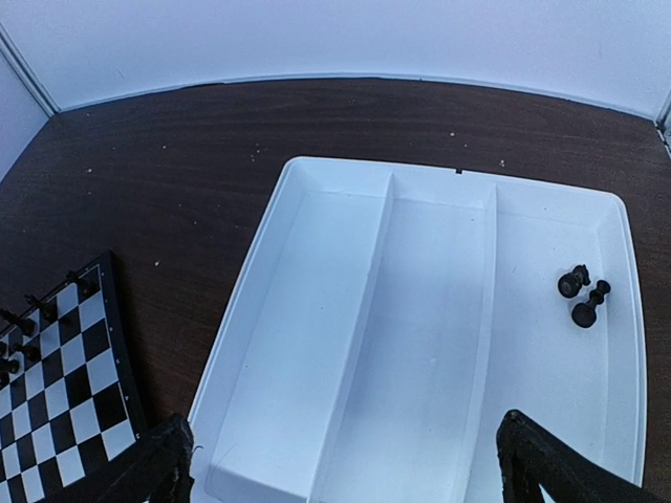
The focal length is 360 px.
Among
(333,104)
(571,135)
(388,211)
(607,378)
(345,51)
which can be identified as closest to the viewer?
(607,378)

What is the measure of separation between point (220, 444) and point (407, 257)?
191 millimetres

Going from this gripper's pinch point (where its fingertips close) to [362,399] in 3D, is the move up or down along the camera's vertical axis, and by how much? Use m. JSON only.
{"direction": "down", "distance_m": 0.042}

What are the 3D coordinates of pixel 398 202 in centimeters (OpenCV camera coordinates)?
(4.7, -3.7, 28.6)

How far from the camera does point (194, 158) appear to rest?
373 mm

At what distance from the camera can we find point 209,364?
7.95 inches

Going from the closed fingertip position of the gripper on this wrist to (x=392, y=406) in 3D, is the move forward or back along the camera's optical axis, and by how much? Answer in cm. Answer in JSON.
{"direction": "forward", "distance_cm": 11.6}

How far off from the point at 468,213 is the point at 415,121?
13.1cm

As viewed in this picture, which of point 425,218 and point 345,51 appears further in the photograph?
point 345,51

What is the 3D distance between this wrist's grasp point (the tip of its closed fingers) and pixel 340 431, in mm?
127

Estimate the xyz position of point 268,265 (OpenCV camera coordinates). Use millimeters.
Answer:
(-54, 13, 263)

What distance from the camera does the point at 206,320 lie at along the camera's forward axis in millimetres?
263

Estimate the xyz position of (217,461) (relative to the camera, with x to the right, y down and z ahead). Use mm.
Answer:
(-83, 144, 201)

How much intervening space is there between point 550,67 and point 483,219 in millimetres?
255

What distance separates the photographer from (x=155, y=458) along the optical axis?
0.229 ft

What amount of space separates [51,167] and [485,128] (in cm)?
65.1

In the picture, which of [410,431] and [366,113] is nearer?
[410,431]

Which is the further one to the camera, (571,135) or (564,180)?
(571,135)

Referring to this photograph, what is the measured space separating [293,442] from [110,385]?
6.06 inches

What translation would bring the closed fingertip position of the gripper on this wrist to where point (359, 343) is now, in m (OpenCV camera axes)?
(0.011, 0.009, 0.141)

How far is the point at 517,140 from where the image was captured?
314mm

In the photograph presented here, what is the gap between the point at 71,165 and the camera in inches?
17.24

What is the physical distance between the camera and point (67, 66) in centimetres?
50.3

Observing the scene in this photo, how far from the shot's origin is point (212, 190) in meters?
0.339

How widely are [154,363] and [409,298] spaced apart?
0.676ft

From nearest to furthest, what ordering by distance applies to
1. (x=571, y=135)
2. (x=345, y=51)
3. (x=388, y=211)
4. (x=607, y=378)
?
(x=607, y=378)
(x=388, y=211)
(x=571, y=135)
(x=345, y=51)

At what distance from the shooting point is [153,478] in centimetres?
6.8
